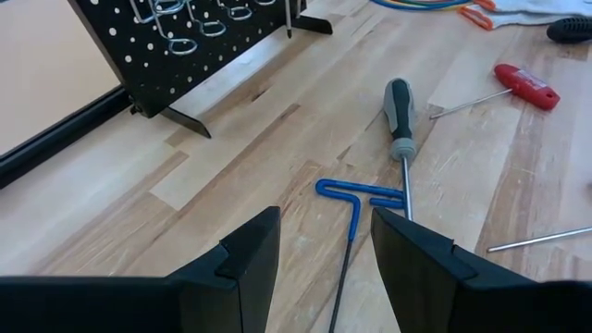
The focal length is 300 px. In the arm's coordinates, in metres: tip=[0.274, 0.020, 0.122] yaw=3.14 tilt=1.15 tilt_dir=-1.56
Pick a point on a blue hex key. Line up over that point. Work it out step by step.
Blue hex key: at (356, 198)
Spot straight below the gripper: below the image
Offset right in the image ≈ 0.036 m
Offset up in the image ≈ 0.109 m
Image right, in the arm's axes = (cos(yaw), sin(yaw)) = (cos(3.14), sin(3.14)) = (-1.000, 0.002)
Image up, in the arm's axes = (-sin(yaw), cos(yaw)) = (-0.002, -1.000)
Move = offset right · image right + offset up · image up = 0.036 · (-1.000, 0.002) + 0.109 · (-0.002, -1.000) = (-0.036, -0.109) m
Goal = tip + move = (0.274, 0.020) + (-0.036, -0.109) = (0.238, -0.089) m
Length of the move = √((-0.036)² + (-0.109)²) = 0.115 m
Already lined up (within 0.02 m)? 0.115 ≥ 0.02, so no
